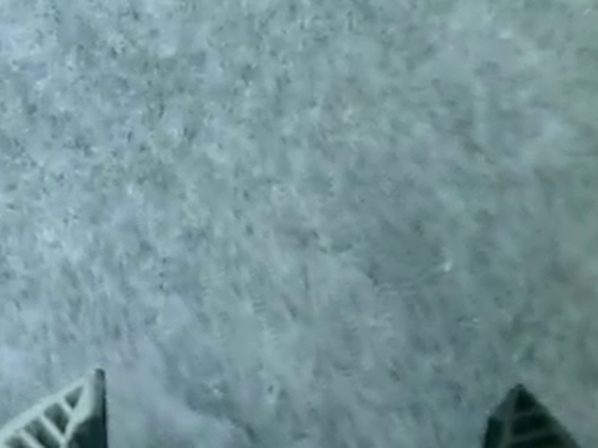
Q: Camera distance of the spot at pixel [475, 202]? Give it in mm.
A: 173
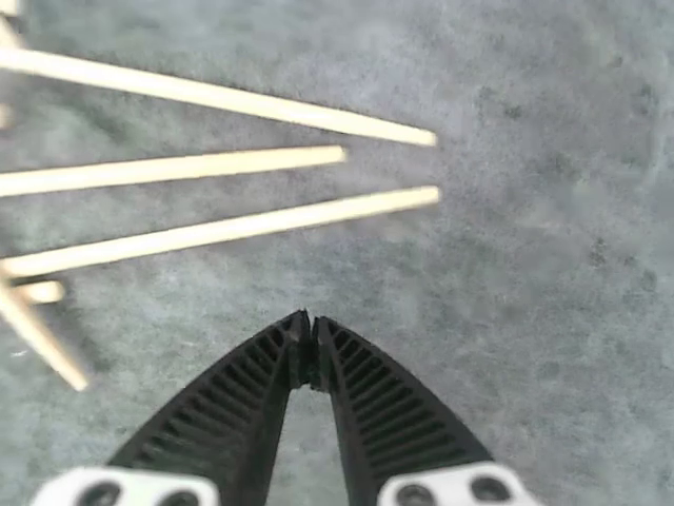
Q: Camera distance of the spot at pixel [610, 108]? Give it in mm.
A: 142
